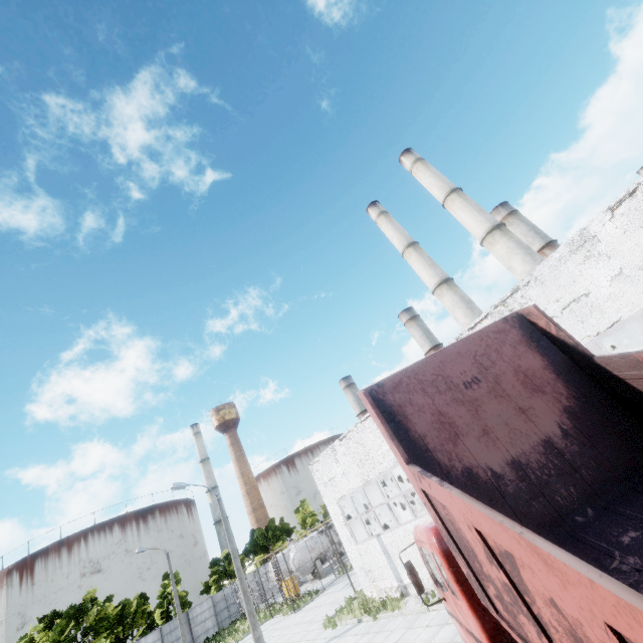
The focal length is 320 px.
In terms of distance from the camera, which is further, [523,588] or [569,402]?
[569,402]

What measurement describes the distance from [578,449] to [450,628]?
1099cm

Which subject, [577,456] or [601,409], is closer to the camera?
[577,456]

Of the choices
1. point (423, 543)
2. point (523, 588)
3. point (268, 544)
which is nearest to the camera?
point (523, 588)

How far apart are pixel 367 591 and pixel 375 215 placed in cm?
3680

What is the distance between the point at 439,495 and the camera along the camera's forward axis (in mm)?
3182

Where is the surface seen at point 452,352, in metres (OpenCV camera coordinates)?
(2.05, 0.48, 5.03)

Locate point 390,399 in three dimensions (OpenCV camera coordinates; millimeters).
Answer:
(1006, 1138, 4699)

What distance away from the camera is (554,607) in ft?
6.70

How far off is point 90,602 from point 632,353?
53906 millimetres

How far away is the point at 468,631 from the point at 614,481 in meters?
3.53

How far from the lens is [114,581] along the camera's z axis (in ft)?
262

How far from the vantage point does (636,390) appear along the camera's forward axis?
4.06 m

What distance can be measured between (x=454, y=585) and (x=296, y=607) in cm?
2963

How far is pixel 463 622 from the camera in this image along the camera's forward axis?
17.2ft

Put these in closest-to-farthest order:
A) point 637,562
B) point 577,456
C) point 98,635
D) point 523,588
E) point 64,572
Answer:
point 523,588 < point 637,562 < point 577,456 < point 98,635 < point 64,572

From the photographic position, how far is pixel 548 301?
35.6ft

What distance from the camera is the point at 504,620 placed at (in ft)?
9.87

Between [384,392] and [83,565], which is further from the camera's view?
[83,565]

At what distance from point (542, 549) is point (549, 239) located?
3255 inches

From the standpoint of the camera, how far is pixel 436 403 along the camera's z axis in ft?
15.1

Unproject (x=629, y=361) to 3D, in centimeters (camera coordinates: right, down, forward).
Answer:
(382, 49, 399)

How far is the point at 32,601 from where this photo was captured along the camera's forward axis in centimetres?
7506
